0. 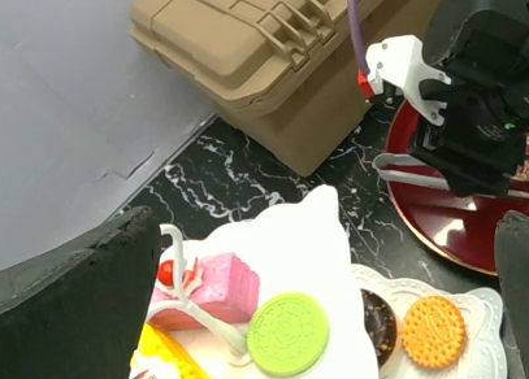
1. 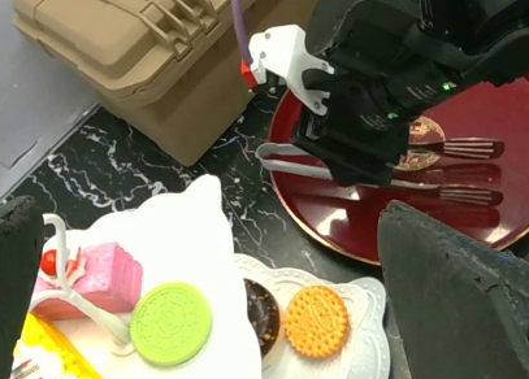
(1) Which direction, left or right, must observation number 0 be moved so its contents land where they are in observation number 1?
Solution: Left.
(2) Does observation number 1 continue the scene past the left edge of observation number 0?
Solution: No.
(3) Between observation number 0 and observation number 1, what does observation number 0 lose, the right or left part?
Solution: Right.
